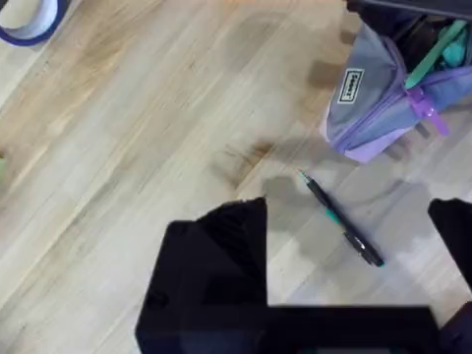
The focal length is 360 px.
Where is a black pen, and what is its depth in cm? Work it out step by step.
Pixel: (343, 221)
Edges: (301, 173), (380, 266)
Apparent size = sqrt((380 - 301)^2 + (266 - 173)^2) = 122 px
True size ≈ 14.1 cm
Depth = focal length * true size / apparent size = 360 * 14.1 / 122 = 41.6 cm
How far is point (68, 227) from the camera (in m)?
0.479
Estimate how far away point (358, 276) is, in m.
0.427
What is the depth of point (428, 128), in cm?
41.4
